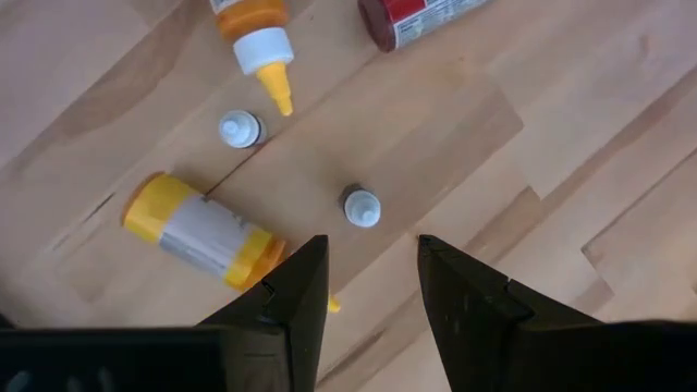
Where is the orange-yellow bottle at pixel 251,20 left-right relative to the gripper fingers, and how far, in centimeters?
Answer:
Left by 5.4 cm
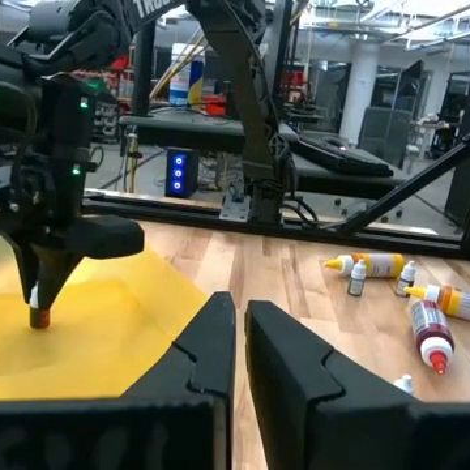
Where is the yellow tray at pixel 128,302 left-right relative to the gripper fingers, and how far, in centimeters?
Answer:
Left by 10.5 cm
